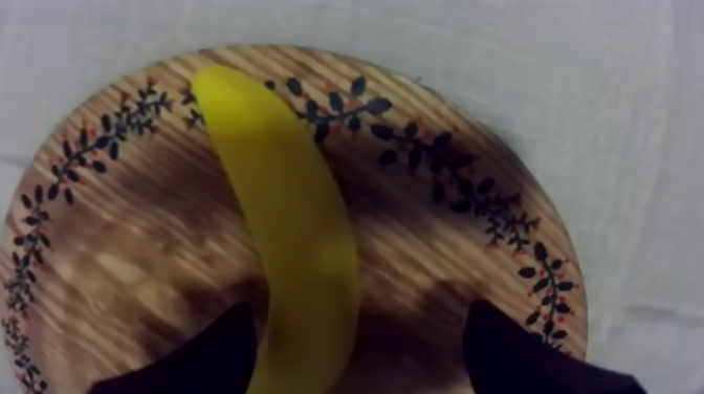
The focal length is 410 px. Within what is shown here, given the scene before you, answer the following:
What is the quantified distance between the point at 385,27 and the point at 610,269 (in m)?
0.173

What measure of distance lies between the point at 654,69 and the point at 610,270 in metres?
0.114

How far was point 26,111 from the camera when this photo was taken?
18.4cm

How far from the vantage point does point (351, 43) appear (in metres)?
0.171

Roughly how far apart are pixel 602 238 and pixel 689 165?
0.077 metres

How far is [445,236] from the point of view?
18.0 cm

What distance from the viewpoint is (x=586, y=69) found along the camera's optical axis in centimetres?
16.9

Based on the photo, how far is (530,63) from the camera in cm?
17.0

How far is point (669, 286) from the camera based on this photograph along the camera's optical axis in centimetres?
18.9

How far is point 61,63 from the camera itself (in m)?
0.178

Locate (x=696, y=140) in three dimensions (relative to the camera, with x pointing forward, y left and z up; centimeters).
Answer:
(17.3, -20.3, 3.5)

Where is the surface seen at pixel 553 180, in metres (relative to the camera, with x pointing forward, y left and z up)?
(0.180, -0.098, 0.010)

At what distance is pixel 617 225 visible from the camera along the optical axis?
0.184 metres

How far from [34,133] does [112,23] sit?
3.34 inches
